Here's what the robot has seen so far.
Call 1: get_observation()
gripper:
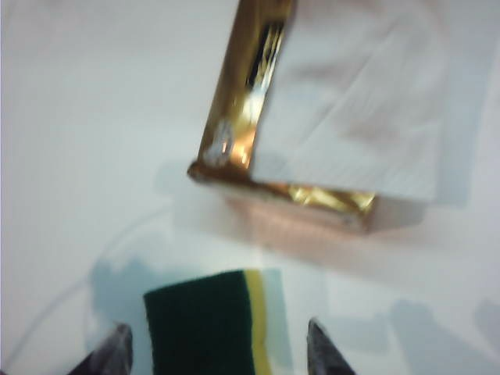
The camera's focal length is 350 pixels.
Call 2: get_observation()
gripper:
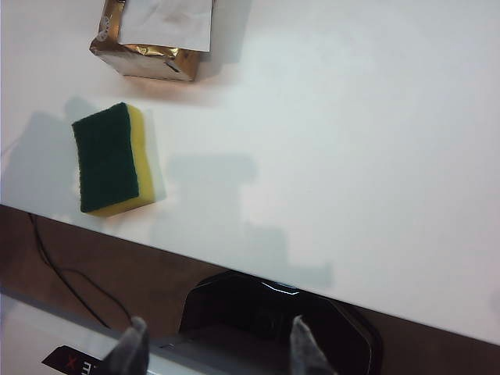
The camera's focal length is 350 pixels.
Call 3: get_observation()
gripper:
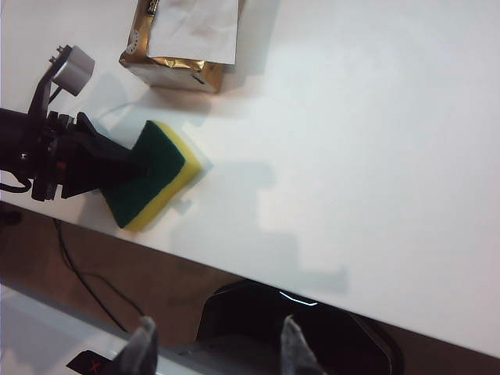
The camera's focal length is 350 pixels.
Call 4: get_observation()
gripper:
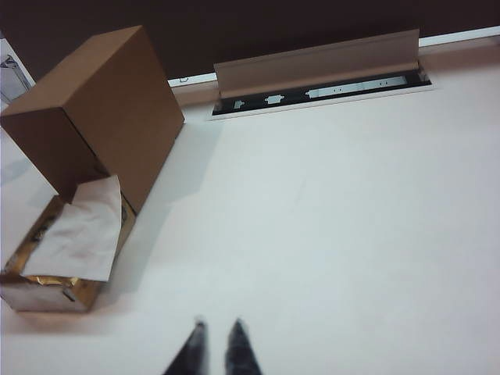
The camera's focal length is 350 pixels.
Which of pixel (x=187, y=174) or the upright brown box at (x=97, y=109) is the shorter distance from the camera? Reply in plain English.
Checking pixel (x=187, y=174) against the upright brown box at (x=97, y=109), the one with less depth is the upright brown box at (x=97, y=109).
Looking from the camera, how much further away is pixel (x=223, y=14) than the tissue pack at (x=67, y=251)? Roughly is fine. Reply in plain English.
The extra depth of pixel (x=223, y=14) over the tissue pack at (x=67, y=251) is 270 millimetres.
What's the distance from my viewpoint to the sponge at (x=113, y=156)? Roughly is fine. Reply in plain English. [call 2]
Seen from the camera, the sponge at (x=113, y=156) lies at a depth of 365 millimetres.
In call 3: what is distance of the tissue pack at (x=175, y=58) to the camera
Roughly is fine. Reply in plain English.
Measured from the camera, the tissue pack at (x=175, y=58) is 343 millimetres away.
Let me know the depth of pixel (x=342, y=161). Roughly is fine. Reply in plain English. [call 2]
The z-distance from the camera to pixel (x=342, y=161) is 309 millimetres.
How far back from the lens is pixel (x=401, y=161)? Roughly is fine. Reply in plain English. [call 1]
The depth of pixel (x=401, y=161) is 164 millimetres.
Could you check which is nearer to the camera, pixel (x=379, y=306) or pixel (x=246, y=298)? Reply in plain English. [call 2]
The nearer to the camera, of pixel (x=379, y=306) and pixel (x=246, y=298), is pixel (x=379, y=306).
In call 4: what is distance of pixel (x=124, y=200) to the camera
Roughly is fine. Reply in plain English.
In camera coordinates, pixel (x=124, y=200) has a depth of 457 millimetres.
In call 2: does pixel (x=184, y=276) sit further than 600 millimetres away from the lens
yes
